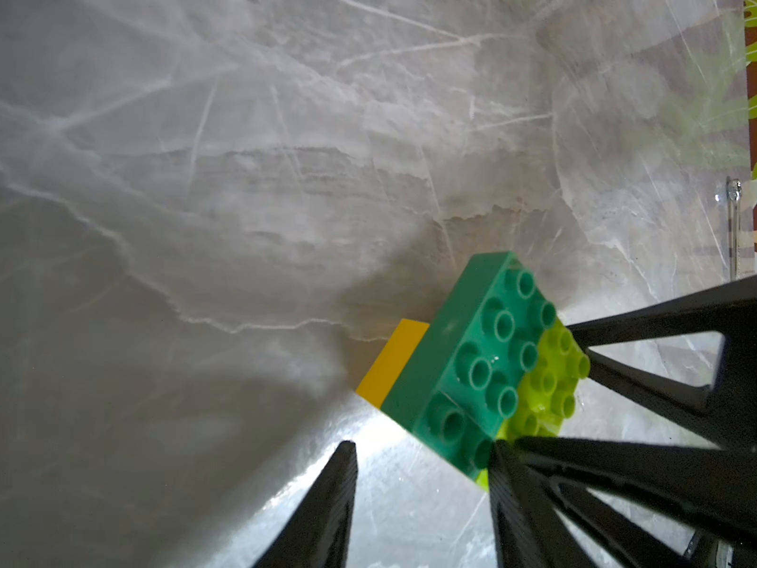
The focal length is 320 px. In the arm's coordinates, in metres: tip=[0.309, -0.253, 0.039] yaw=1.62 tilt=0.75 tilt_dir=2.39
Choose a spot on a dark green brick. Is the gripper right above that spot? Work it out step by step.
Dark green brick: at (479, 363)
Where the gripper would land: (373, 423)
Error right in the image ≈ 0.016 m
Error up in the image ≈ 0.026 m
Image right, in the arm's axes = (cos(yaw), sin(yaw)) = (cos(1.62), sin(1.62)) = (-0.049, 0.999)
Image up, in the arm's axes = (-sin(yaw), cos(yaw)) = (-0.999, -0.049)
Move = error right · image right + error up · image up = 0.016 · (-0.049, 0.999) + 0.026 · (-0.999, -0.049) = (-0.027, 0.015) m
Goal = tip + move = (0.309, -0.253) + (-0.027, 0.015) = (0.282, -0.238) m
Distance to move = √((-0.027)² + 0.015²) = 0.031 m
Lined up (within 0.02 m)? 0.031 ≥ 0.02, so no
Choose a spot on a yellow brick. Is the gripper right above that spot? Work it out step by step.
Yellow brick: at (392, 363)
Where the gripper would land: (373, 423)
Error right in the image ≈ 0.001 m
Error up in the image ≈ 0.023 m
Image right, in the arm's axes = (cos(yaw), sin(yaw)) = (cos(1.62), sin(1.62)) = (-0.049, 0.999)
Image up, in the arm's axes = (-sin(yaw), cos(yaw)) = (-0.999, -0.049)
Move = error right · image right + error up · image up = 0.001 · (-0.049, 0.999) + 0.023 · (-0.999, -0.049) = (-0.023, 0.000) m
Goal = tip + move = (0.309, -0.253) + (-0.023, 0.000) = (0.286, -0.253) m
Distance to move = √((-0.023)² + 0.000²) = 0.023 m
Lined up (within 0.02 m)? 0.023 ≥ 0.02, so no
